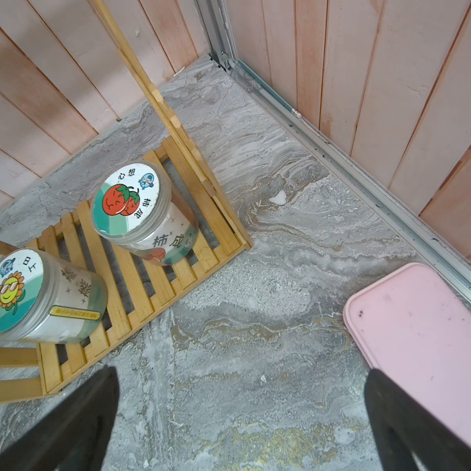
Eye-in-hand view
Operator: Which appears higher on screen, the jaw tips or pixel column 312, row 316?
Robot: Pixel column 312, row 316
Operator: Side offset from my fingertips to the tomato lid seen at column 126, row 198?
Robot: 11.6 cm left
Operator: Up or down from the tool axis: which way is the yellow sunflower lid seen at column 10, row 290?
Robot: Down
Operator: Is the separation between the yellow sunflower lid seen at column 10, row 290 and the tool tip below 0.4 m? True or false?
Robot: True
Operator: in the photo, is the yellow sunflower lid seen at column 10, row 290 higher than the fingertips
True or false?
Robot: True
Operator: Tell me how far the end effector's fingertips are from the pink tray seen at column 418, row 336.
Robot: Around 20.3 cm
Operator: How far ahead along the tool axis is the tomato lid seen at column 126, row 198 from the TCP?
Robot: Around 18.6 cm
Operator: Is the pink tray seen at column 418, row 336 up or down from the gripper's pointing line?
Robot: Down
